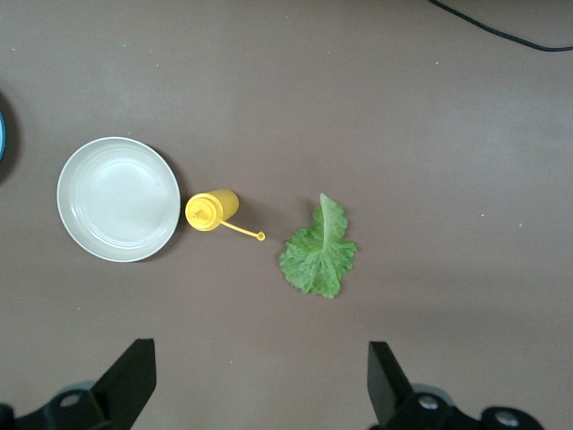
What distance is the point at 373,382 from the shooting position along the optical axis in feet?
0.45

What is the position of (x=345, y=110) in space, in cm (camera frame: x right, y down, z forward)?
(9.2, -16.3, 56.7)

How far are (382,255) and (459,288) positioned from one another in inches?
5.55

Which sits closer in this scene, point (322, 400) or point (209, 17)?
point (209, 17)

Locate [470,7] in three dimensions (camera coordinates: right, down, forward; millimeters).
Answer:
(276, -311, 541)

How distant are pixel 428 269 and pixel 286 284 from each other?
9.34 inches

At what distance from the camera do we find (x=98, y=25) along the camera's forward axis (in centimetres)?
56.2

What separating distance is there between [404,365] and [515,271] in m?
0.24

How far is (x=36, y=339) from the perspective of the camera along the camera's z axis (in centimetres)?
63.4

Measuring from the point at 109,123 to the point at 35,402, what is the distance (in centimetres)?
51.8

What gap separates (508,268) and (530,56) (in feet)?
1.09

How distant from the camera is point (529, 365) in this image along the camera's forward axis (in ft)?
2.01

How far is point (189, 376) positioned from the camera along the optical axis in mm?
635

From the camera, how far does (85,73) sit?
22.51 inches

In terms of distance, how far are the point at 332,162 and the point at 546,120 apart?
340 mm

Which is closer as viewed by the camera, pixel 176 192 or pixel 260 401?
pixel 176 192

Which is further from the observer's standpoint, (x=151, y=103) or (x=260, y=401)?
(x=260, y=401)

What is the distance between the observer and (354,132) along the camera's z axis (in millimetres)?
571

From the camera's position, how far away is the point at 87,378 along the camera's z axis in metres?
0.64

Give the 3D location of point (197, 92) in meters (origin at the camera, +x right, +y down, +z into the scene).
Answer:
(-0.139, -0.192, 0.570)

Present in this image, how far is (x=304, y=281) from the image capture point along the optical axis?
23.33 inches
